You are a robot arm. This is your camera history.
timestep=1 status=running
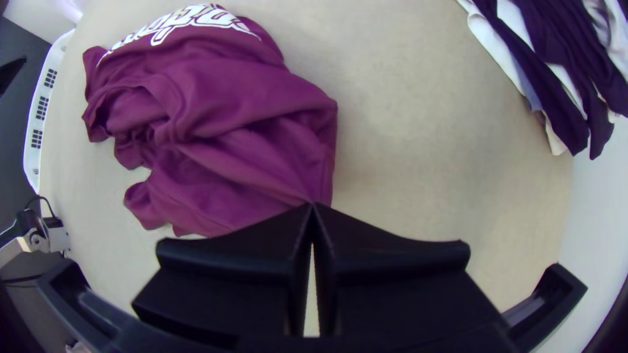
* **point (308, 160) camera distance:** 14.6 cm
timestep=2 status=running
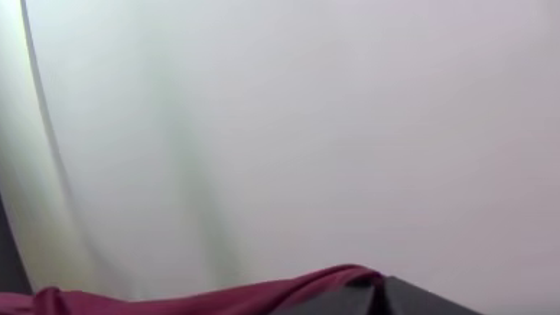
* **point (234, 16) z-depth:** 89.5 cm
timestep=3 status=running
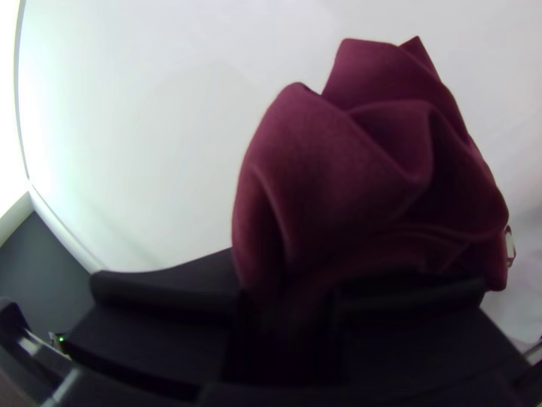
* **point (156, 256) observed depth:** 74.8 cm
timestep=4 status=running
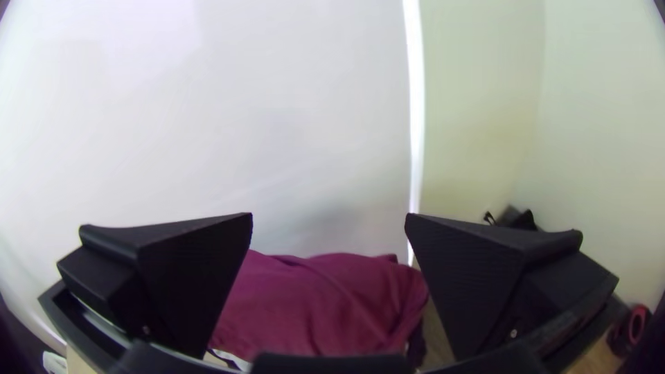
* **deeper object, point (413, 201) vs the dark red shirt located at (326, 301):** Point (413, 201)
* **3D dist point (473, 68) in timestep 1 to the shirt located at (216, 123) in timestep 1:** 26.3 cm
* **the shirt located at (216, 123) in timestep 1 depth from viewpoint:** 13.7 cm
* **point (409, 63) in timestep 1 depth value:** 20.3 cm
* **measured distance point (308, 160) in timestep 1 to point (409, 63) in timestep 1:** 15.0 cm
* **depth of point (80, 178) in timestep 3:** 62.5 cm
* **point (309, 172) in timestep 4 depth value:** 47.9 cm
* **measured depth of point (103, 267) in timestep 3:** 109.5 cm
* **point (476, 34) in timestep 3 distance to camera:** 17.3 cm
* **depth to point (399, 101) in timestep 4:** 48.9 cm
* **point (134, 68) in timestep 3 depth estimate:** 34.2 cm
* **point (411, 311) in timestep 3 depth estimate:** 4.1 cm
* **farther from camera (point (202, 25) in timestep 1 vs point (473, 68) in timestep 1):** Point (473, 68) in timestep 1
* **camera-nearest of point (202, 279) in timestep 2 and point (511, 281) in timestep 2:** Point (511, 281) in timestep 2
